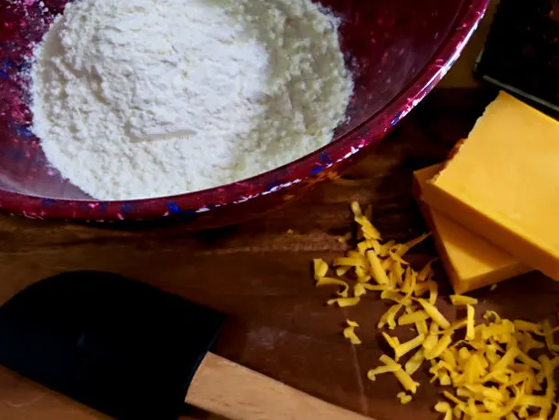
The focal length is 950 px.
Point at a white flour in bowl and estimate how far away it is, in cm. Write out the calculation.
Pixel: (184, 80)
Edges: (34, 99), (342, 58)
Span in pixels = sqrt((342 - 34)**2 + (99 - 58)**2) = 311 px
True span ~ 12.7 cm
Distance from the camera = focal length * true span / span in pixels = 950 * 12.7 / 311 = 38.8 cm
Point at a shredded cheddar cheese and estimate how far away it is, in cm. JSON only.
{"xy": [458, 350], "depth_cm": 38.9}
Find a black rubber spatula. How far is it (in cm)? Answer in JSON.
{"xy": [179, 367], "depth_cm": 36.7}
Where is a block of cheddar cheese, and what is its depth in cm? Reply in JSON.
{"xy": [529, 185], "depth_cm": 38.5}
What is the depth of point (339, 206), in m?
0.41
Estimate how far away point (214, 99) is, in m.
0.39
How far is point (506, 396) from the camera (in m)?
0.38
